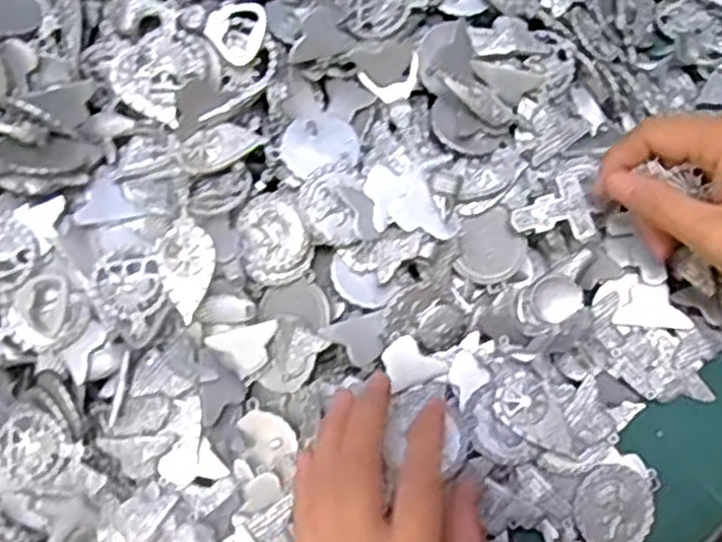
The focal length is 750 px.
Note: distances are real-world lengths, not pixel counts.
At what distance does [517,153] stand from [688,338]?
0.121 metres

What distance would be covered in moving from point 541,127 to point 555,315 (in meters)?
0.095

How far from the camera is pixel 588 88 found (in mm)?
389

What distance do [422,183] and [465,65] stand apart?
2.74 inches

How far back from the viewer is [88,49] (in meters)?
0.366

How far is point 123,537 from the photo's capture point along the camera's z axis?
0.341 m

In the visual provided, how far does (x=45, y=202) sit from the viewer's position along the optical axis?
0.358 meters

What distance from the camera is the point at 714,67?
1.298 ft

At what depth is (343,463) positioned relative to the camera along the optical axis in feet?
0.982

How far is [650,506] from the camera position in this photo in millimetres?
343

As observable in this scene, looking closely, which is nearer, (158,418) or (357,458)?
(357,458)

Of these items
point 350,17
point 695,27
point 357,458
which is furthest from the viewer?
point 695,27

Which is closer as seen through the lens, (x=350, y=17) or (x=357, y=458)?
(x=357, y=458)

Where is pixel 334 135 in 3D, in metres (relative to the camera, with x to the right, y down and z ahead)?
(-0.013, -0.066, 0.366)

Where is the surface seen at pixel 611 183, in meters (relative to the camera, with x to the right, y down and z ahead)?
(0.113, -0.040, 0.338)

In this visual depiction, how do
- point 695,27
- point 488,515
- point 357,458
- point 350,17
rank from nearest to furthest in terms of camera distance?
1. point 357,458
2. point 488,515
3. point 350,17
4. point 695,27

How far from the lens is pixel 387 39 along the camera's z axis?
0.367 m

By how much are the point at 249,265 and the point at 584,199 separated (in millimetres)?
166

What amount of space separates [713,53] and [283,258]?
0.257m

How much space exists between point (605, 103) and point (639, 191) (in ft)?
0.276

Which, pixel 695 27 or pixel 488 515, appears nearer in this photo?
pixel 488 515

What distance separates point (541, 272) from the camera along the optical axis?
1.272 ft

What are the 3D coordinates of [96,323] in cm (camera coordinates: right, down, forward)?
(-12.6, 2.5, 36.3)
